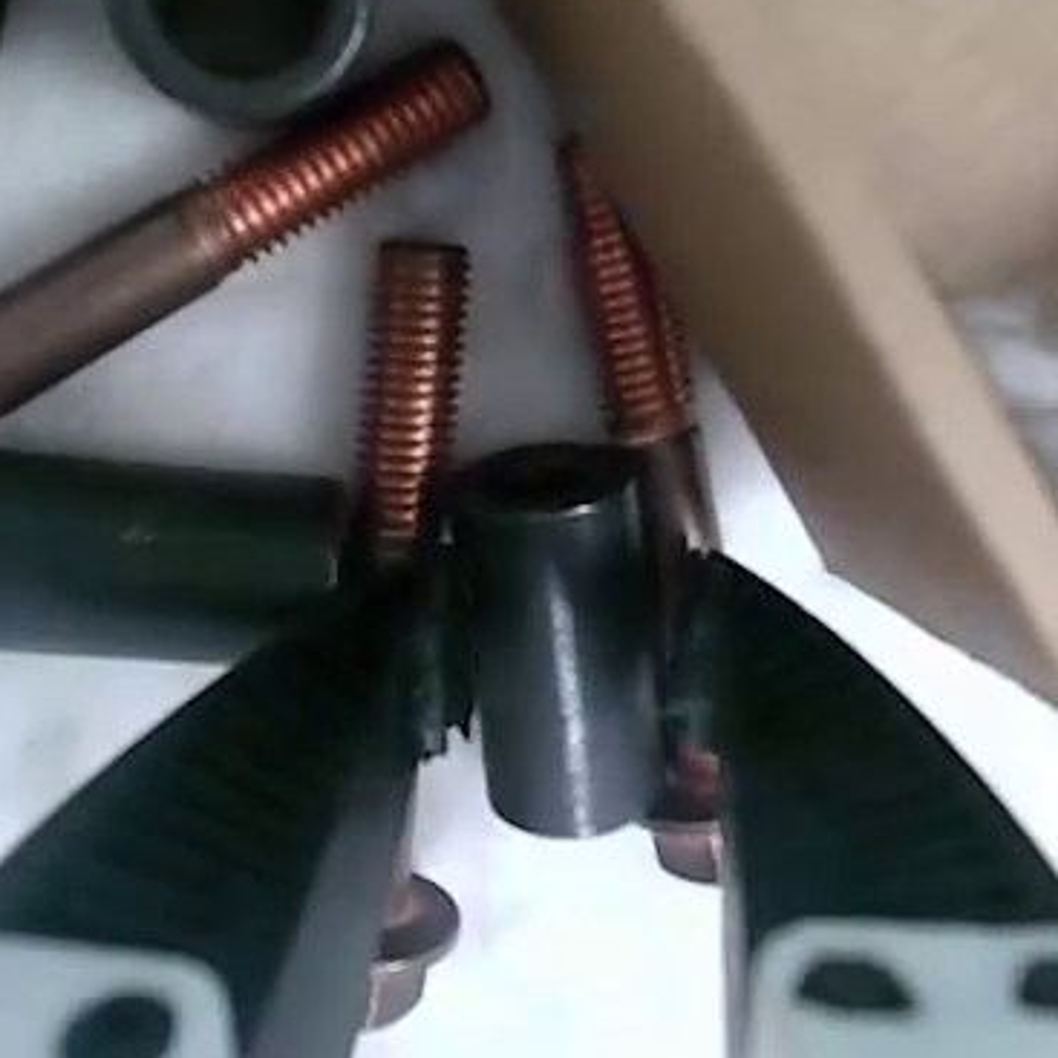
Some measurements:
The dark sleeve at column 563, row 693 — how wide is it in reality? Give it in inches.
0.7

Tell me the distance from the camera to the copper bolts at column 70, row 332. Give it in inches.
4.2

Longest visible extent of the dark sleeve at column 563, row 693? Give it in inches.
1.4

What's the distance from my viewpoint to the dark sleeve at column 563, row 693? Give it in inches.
4.5

